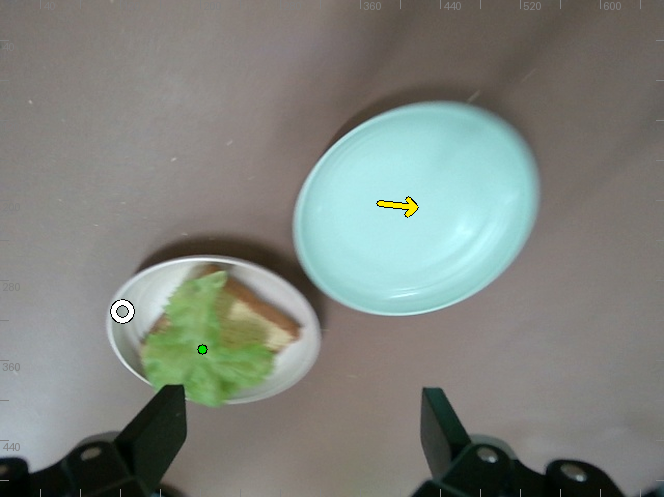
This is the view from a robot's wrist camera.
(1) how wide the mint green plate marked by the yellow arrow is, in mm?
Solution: 214 mm.
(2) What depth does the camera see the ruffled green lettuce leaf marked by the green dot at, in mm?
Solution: 365 mm.
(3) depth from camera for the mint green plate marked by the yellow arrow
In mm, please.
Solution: 346 mm.
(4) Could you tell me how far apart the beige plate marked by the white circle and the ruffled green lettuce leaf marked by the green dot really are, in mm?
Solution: 84 mm.
